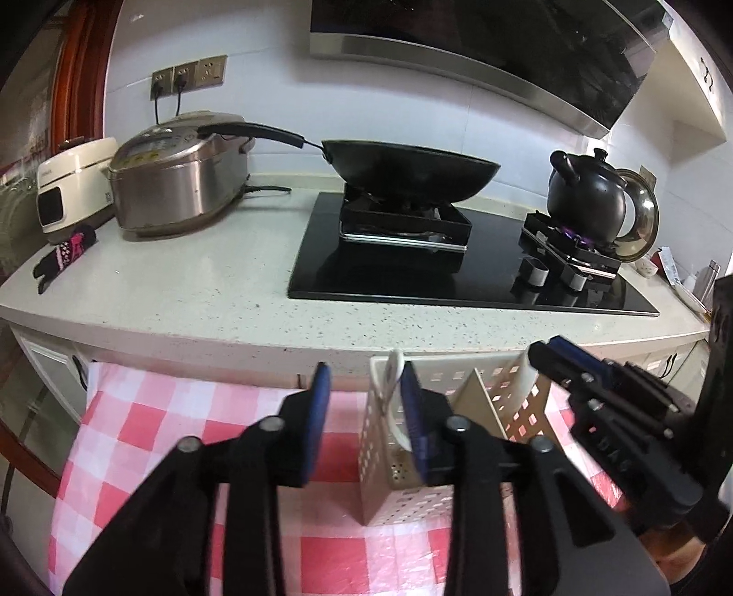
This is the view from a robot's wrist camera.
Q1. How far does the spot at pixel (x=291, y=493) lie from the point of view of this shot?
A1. 20.9 cm

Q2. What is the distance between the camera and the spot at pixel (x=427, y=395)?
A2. 9.8 cm

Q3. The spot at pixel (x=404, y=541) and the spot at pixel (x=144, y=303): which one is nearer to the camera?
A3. the spot at pixel (x=404, y=541)

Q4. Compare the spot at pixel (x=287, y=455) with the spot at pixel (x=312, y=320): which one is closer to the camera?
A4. the spot at pixel (x=287, y=455)

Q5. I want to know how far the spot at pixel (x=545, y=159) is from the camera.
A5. 68.9 cm

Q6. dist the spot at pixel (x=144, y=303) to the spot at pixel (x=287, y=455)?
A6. 30.7 cm

